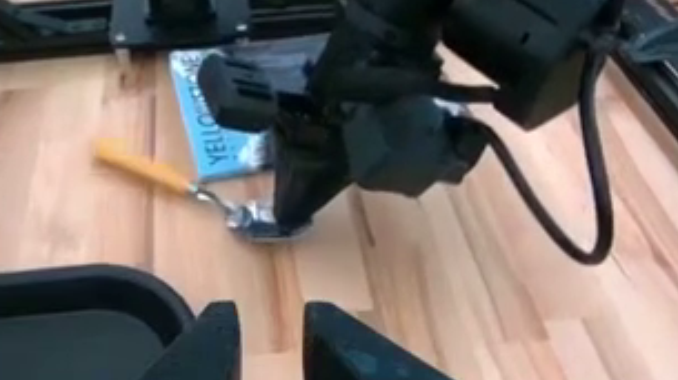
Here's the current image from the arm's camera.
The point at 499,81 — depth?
36.8 centimetres

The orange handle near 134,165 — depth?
52.4 centimetres

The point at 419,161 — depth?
40.0 centimetres

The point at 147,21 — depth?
63.8 centimetres

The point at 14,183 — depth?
51.1 centimetres

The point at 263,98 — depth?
41.3 centimetres

